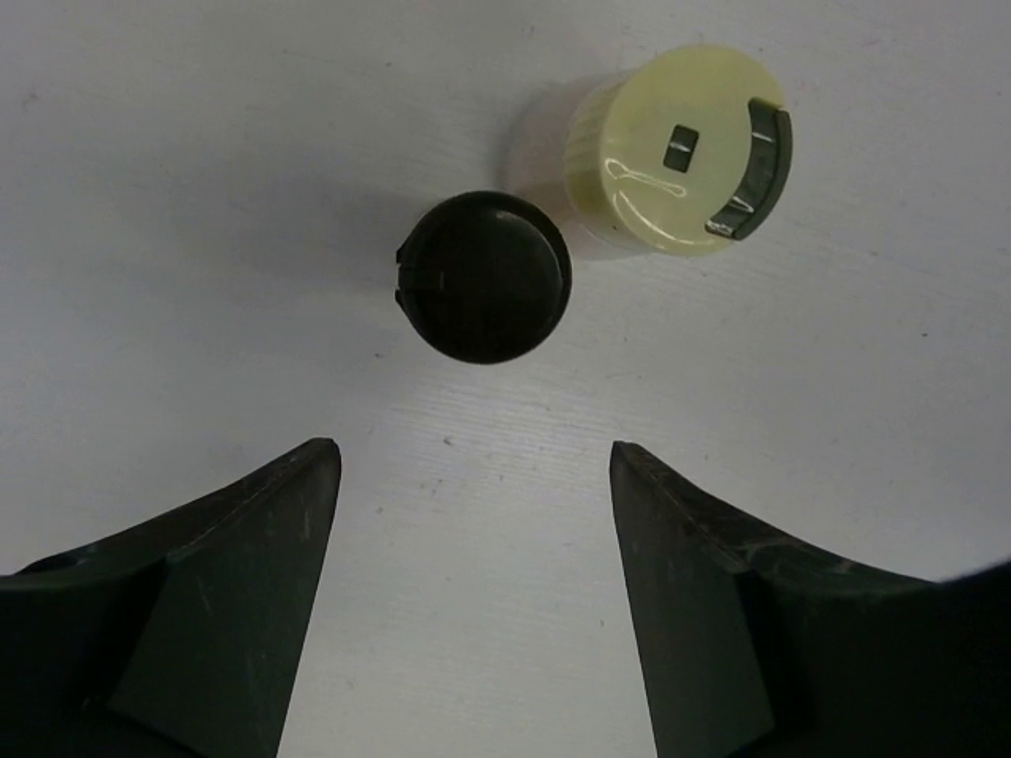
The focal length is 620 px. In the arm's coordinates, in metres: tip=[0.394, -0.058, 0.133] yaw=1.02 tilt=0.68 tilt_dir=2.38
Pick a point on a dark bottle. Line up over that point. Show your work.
Dark bottle: pixel (482, 297)
Where the gripper would land: (438, 366)
Gap right in the image: about 0.003 m
Gap up in the image: about 0.037 m
Image right, in the arm's axes = (cos(yaw), sin(yaw)) = (cos(1.02), sin(1.02)) = (0.523, 0.852)
Image up, in the arm's axes = (-sin(yaw), cos(yaw)) = (-0.852, 0.523)
Move = gap right * image right + gap up * image up = 0.003 * (0.523, 0.852) + 0.037 * (-0.852, 0.523) = (-0.030, 0.022) m
New position = tip + move = (0.394, -0.058) + (-0.030, 0.022) = (0.364, -0.036) m
Length of the move = sqrt((-0.030)^2 + 0.022^2) = 0.037 m
Lined up before the move (within 0.02 m)? 0.037 >= 0.02, so no
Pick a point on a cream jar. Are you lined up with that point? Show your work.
Cream jar: pixel (680, 149)
Where the gripper would land: (438, 366)
Gap right in the image: about 0.048 m
Gap up in the image: about 0.071 m
Image right, in the arm's axes = (cos(yaw), sin(yaw)) = (cos(1.02), sin(1.02)) = (0.523, 0.852)
Image up, in the arm's axes = (-sin(yaw), cos(yaw)) = (-0.852, 0.523)
Move = gap right * image right + gap up * image up = 0.048 * (0.523, 0.852) + 0.071 * (-0.852, 0.523) = (-0.035, 0.078) m
New position = tip + move = (0.394, -0.058) + (-0.035, 0.078) = (0.359, 0.020) m
Length of the move = sqrt((-0.035)^2 + 0.078^2) = 0.085 m
Lined up (within 0.02 m)? 0.085 >= 0.02, so no
